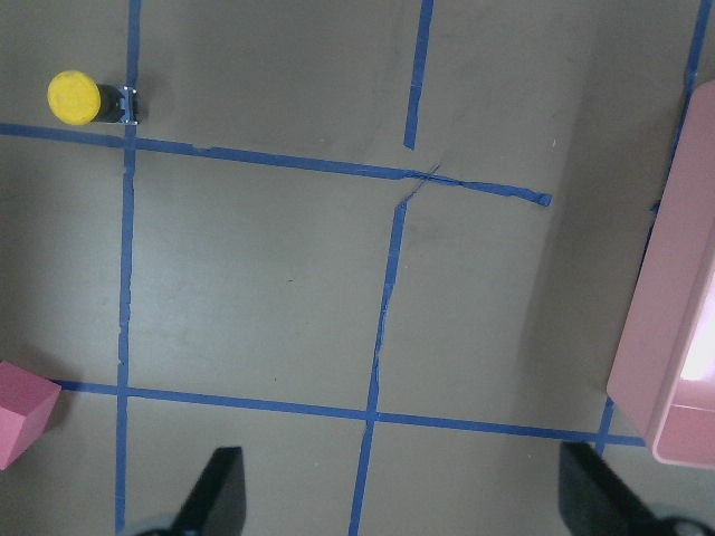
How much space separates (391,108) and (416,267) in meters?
0.143

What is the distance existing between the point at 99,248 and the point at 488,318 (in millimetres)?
365

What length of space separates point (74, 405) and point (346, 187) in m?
0.338

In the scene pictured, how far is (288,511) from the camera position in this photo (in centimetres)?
53.0

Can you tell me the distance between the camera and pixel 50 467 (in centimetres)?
51.5

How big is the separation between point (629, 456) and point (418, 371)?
0.780ft

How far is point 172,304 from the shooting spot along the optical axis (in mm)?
482

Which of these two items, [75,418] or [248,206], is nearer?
[248,206]

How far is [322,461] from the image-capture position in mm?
519

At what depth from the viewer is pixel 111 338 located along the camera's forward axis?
1.602 feet

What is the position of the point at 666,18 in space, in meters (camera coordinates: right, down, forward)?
(0.261, -0.214, 0.438)

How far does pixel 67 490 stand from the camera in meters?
0.520

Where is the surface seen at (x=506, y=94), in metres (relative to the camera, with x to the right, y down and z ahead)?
(0.128, -0.152, 0.448)

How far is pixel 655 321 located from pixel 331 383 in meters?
0.293

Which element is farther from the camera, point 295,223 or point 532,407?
point 532,407

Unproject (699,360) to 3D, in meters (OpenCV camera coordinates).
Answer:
(0.332, 0.088, 0.502)

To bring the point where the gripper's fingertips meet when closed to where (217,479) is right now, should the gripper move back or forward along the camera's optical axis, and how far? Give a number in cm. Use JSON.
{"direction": "back", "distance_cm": 3.5}

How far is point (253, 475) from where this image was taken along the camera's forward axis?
0.521 metres

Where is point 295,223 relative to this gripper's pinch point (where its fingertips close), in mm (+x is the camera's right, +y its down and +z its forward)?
(-69, -100, 308)

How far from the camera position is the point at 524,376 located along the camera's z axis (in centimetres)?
50.5

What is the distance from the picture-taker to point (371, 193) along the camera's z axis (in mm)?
464

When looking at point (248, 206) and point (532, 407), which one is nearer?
point (248, 206)

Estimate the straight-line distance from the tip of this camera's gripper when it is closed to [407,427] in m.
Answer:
0.368

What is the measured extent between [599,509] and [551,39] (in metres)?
0.420

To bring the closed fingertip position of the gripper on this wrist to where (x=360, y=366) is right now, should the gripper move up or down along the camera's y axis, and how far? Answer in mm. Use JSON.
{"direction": "down", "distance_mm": 35}
